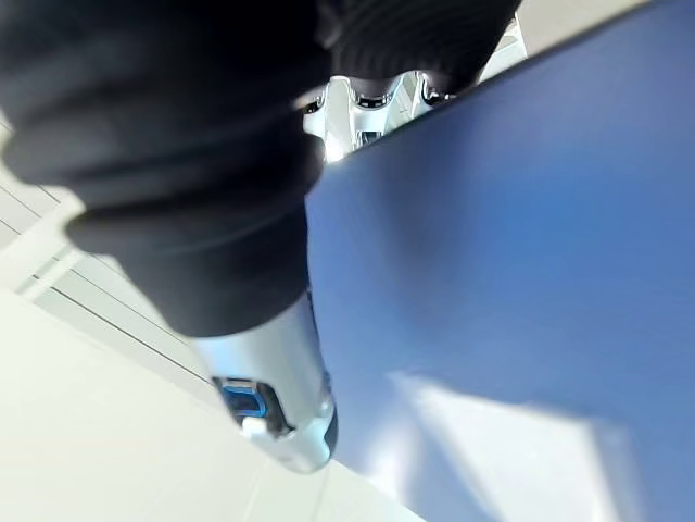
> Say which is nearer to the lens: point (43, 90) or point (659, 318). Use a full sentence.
Of point (43, 90) and point (659, 318), the shallower in depth is point (43, 90).
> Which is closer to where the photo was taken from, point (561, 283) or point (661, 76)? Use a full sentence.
Of point (561, 283) and point (661, 76), the lower depth value goes to point (661, 76).
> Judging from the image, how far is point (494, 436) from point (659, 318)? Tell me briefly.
Straight-line distance, point (494, 436) to point (659, 318): 4.0 inches.
